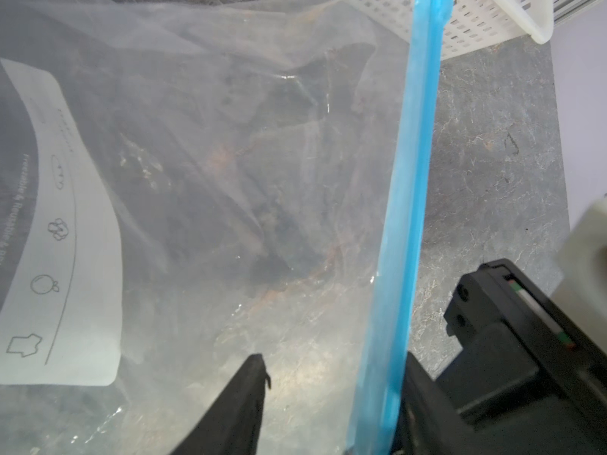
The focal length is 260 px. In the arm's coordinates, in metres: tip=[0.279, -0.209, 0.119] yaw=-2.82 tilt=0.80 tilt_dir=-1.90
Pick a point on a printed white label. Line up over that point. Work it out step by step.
Printed white label: at (54, 338)
Going straight down, the gripper lands at: (323, 371)
Error right in the picture ≈ -0.098 m
Error up in the picture ≈ 0.001 m
Picture right, in the arm's axes = (cos(yaw), sin(yaw)) = (cos(-2.82), sin(-2.82)) = (-0.949, -0.316)
Picture up, in the arm's axes = (-sin(yaw), cos(yaw)) = (0.316, -0.949)
Move = error right × picture right + error up × picture up = -0.098 × (-0.949, -0.316) + 0.001 × (0.316, -0.949) = (0.093, 0.030) m
New position = tip + move = (0.279, -0.209) + (0.093, 0.030) = (0.372, -0.179) m
Length of the move = √(0.093² + 0.030²) = 0.098 m
Lined up before moving (within 0.02 m)? 0.098 ≥ 0.02, so no
